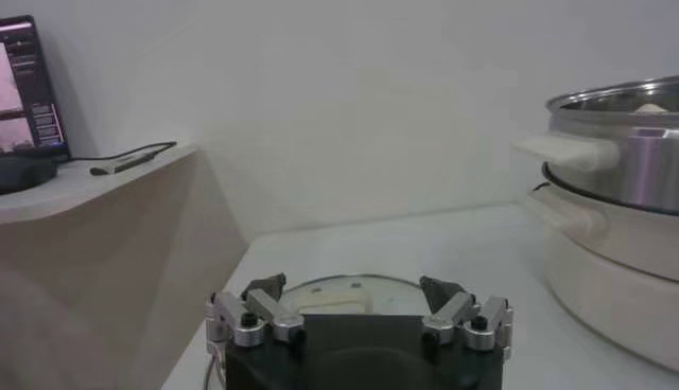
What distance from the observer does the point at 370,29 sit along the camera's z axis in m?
0.590

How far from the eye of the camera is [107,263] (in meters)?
0.759

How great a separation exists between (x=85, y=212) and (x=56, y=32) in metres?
0.343

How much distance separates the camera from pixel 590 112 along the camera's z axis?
28.3cm

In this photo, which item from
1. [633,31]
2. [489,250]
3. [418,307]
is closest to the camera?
[418,307]

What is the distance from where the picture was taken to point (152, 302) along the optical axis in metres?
0.790

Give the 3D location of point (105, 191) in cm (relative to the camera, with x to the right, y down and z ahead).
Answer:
(-28.6, -0.6, 42.0)

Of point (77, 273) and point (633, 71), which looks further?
point (77, 273)

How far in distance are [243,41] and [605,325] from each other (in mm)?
635

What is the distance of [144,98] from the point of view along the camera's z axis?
642 millimetres

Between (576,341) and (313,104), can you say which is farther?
(313,104)

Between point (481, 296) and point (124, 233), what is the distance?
2.309 feet

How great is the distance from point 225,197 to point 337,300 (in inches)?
16.98

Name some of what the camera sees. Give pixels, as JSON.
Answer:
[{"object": "cover", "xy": [351, 291]}]

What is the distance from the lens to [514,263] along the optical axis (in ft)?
1.579

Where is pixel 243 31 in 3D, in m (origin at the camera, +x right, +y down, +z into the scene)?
(-0.168, -0.284, 0.598)

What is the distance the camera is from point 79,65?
628mm

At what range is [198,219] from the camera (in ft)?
2.363
